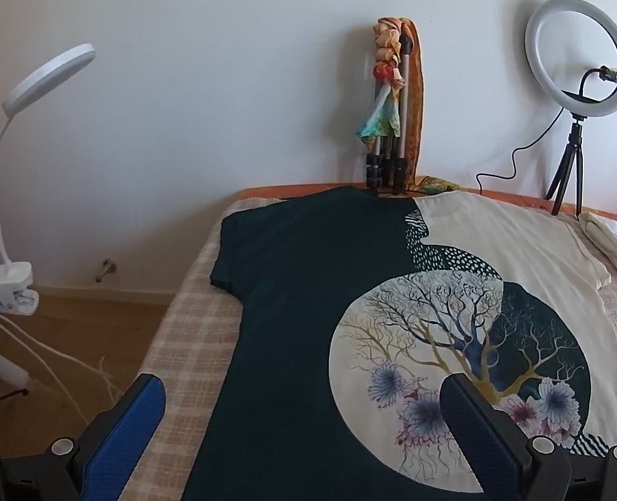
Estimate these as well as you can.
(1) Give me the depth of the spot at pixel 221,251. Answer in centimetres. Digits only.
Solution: 42.9
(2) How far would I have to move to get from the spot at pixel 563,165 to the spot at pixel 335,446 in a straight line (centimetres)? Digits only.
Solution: 64.8
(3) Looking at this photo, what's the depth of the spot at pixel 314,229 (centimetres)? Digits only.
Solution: 45.6
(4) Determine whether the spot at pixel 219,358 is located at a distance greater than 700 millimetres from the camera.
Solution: No.
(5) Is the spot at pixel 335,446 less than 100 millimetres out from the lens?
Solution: No.
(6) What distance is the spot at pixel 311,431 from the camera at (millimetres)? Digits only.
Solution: 218
